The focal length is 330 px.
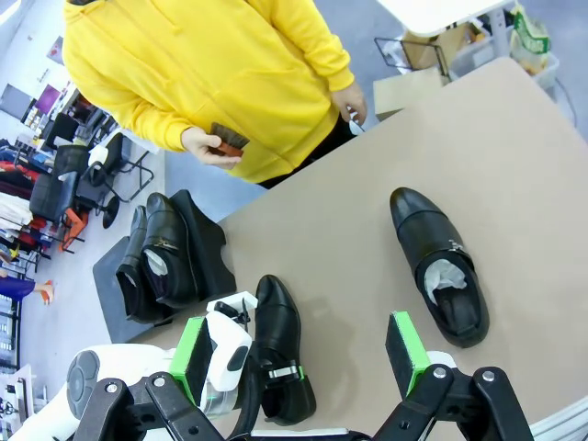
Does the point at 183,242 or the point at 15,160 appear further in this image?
the point at 15,160

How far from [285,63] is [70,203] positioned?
108.54 inches

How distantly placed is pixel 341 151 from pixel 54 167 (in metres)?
2.988

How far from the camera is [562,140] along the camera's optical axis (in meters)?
0.415

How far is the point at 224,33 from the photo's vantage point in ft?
1.817

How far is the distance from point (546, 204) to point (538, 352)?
223mm

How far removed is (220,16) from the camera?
1.724 feet

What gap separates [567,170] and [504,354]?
12.03 inches

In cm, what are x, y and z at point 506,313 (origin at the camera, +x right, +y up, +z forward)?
(30.8, -12.5, 40.5)

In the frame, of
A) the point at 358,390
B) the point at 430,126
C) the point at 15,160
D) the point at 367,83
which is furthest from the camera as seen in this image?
the point at 15,160

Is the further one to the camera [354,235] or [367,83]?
[367,83]

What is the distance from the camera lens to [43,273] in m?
4.044

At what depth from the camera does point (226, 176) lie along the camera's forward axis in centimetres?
227.9

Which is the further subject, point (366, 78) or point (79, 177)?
point (79, 177)

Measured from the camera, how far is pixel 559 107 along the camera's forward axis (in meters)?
1.173

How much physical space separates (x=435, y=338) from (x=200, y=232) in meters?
0.487

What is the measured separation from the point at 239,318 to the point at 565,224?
19.61 inches

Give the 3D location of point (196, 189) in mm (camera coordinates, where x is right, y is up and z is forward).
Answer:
(-736, 282, 2427)

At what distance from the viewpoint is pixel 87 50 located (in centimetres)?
52.0

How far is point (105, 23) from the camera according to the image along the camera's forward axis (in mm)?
479

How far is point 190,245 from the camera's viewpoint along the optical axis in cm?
66.6

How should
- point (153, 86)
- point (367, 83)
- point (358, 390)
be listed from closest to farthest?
1. point (358, 390)
2. point (153, 86)
3. point (367, 83)

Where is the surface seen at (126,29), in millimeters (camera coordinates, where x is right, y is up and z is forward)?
(-318, 374, 498)
